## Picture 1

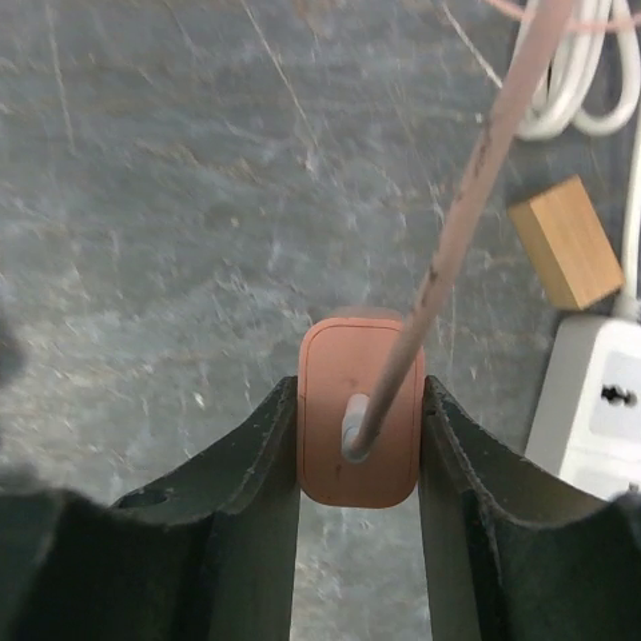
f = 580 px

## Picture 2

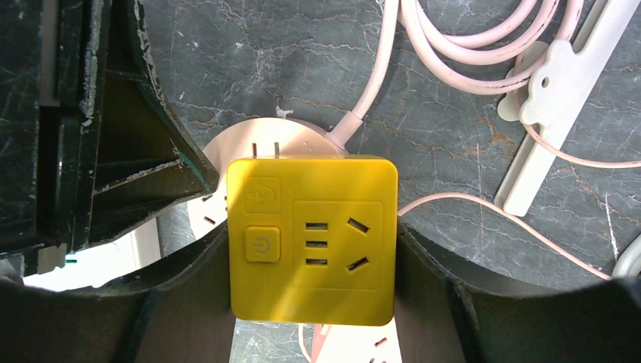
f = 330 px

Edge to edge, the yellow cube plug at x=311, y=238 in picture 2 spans 5.7 cm.
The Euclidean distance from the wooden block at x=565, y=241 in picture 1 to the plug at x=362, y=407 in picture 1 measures 14.8 cm.
